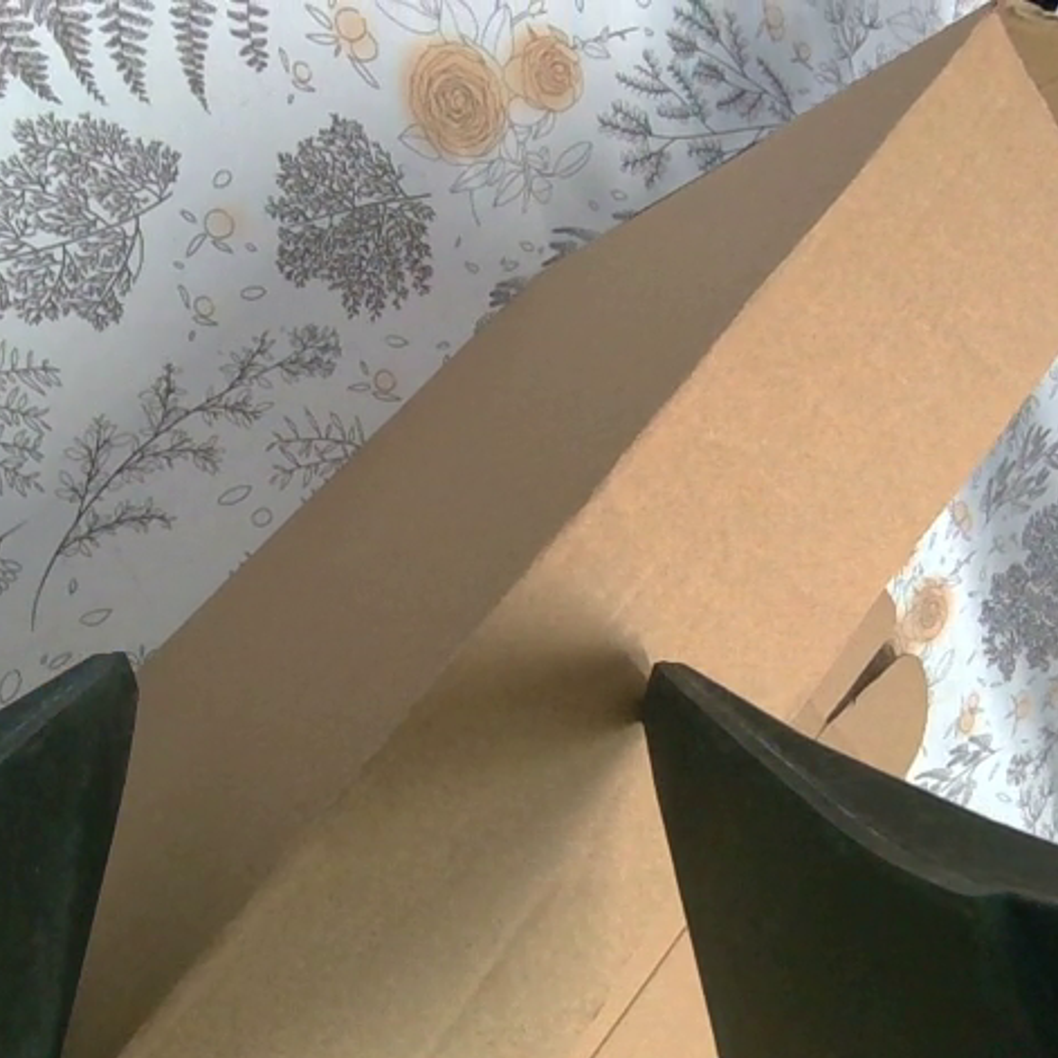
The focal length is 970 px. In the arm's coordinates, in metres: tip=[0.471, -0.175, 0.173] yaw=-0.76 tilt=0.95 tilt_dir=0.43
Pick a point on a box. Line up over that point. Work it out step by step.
Box: at (657, 484)
Spot straight below the gripper: (392, 670)
Offset right in the picture ≈ 0.036 m
Offset up in the picture ≈ 0.029 m
Picture right, in the arm's axes = (cos(yaw), sin(yaw)) = (cos(-0.76), sin(-0.76)) = (0.725, -0.689)
Picture up, in the arm's axes = (-sin(yaw), cos(yaw)) = (0.689, 0.725)
Move = offset right × picture right + offset up × picture up = 0.036 × (0.725, -0.689) + 0.029 × (0.689, 0.725) = (0.046, -0.004) m
Target = tip + move = (0.471, -0.175) + (0.046, -0.004) = (0.517, -0.179) m
Distance to move = √(0.046² + (-0.004)²) = 0.046 m
Lined up already (within 0.02 m)? 0.046 ≥ 0.02, so no
